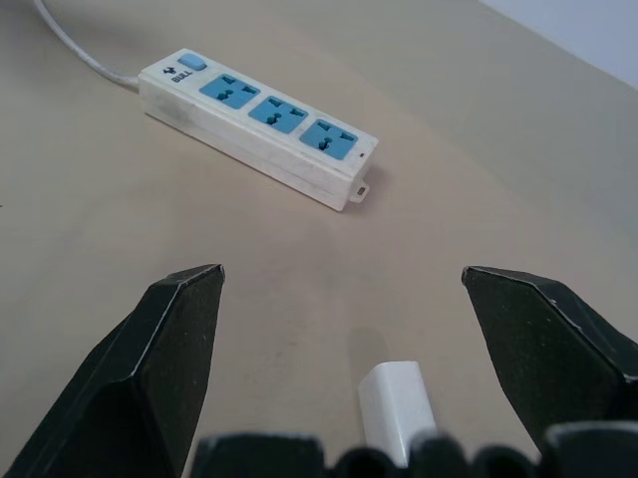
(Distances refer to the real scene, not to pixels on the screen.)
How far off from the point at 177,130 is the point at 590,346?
0.28 metres

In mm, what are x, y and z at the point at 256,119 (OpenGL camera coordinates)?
(-37, 78, -255)

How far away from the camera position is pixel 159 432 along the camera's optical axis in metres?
0.06

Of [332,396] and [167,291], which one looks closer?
[167,291]

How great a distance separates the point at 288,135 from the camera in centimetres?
25.2

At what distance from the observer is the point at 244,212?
257 millimetres

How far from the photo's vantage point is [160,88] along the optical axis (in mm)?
259

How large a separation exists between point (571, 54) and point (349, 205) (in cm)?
48.5

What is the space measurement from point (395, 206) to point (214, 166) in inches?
5.15

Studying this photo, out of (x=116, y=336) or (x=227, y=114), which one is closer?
(x=116, y=336)

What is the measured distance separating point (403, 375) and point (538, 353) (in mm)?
115

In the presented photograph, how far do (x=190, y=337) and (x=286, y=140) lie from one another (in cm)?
19.0

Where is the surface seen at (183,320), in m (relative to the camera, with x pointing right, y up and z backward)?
(-0.024, -0.015, -0.073)

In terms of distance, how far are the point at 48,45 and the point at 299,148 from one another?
22.3 centimetres

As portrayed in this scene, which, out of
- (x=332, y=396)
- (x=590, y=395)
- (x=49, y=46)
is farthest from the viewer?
(x=49, y=46)

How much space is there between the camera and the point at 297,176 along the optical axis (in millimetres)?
260

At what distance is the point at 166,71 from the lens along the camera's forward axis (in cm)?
26.5

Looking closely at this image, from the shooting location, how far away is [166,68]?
0.878 ft

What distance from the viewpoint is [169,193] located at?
9.96 inches

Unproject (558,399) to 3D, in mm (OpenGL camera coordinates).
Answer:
(43, -28, -68)

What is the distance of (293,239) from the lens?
25.4 centimetres

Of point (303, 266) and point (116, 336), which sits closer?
point (116, 336)

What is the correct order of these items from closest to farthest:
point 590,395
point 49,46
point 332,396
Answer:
point 590,395 → point 332,396 → point 49,46
